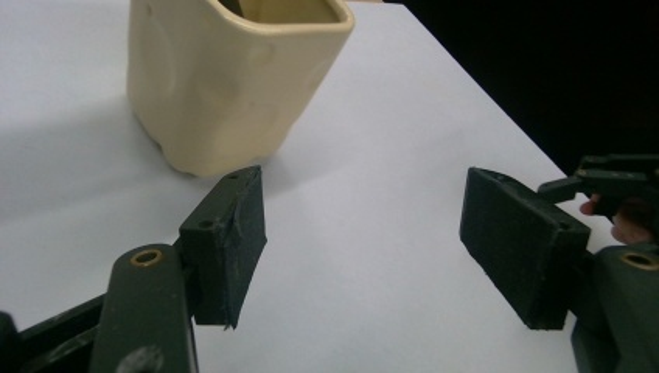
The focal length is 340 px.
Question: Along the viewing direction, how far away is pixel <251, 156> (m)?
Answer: 0.212

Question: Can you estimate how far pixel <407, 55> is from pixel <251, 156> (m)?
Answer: 0.328

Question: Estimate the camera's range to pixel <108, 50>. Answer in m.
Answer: 0.225

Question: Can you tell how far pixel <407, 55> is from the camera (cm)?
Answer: 45.4

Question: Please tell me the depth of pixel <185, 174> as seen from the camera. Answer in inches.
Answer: 8.0

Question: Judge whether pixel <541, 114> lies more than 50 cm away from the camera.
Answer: Yes

